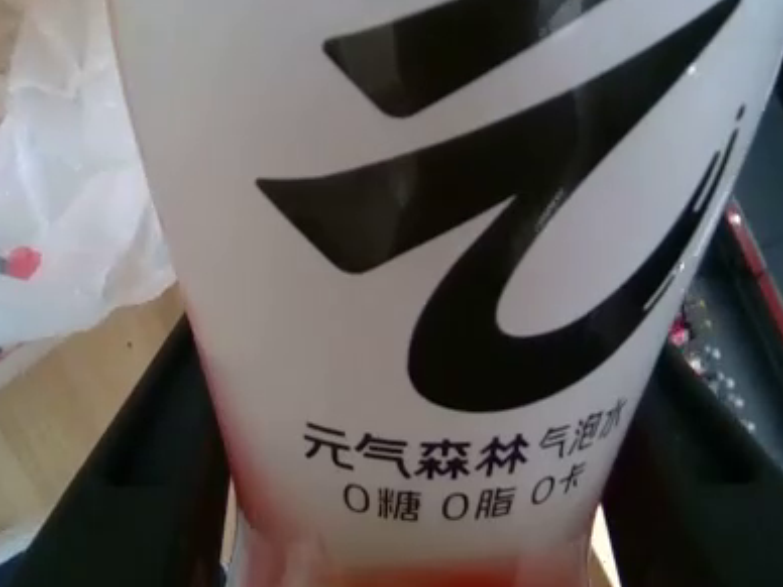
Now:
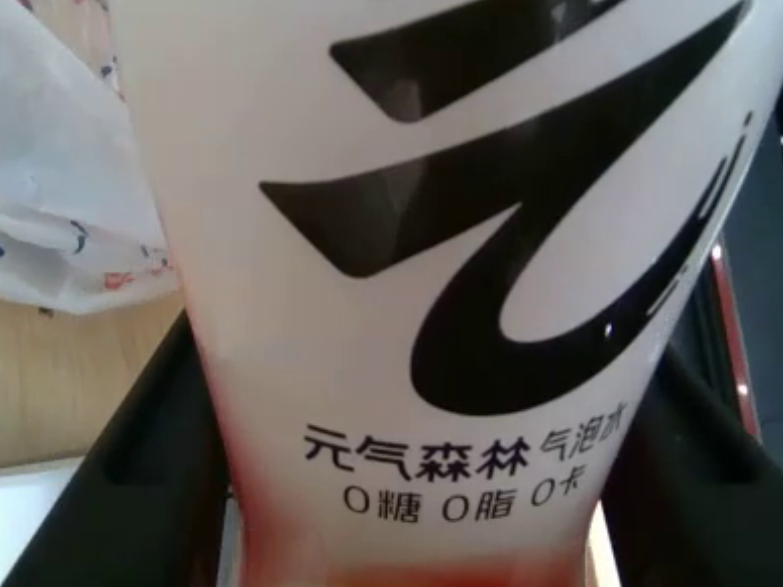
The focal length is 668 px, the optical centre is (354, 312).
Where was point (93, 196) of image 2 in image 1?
out of view
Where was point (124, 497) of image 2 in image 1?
on the gripper
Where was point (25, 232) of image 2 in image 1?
out of view
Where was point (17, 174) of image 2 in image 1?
out of view
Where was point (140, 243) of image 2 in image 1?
out of view
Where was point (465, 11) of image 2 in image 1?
on the gripper
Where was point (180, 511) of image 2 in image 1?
on the gripper
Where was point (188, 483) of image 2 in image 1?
on the gripper
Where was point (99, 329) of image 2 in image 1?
out of view
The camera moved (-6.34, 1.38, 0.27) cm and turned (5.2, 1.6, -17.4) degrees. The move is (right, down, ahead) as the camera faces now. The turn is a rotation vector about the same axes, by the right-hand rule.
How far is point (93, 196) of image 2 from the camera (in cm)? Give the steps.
Match in image 1: out of view, so can't triangulate
Depth ≈ 17.9 cm
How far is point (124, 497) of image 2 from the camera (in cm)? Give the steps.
Match in image 1: it moves with the camera, so can't triangulate
Depth ≈ 7.7 cm
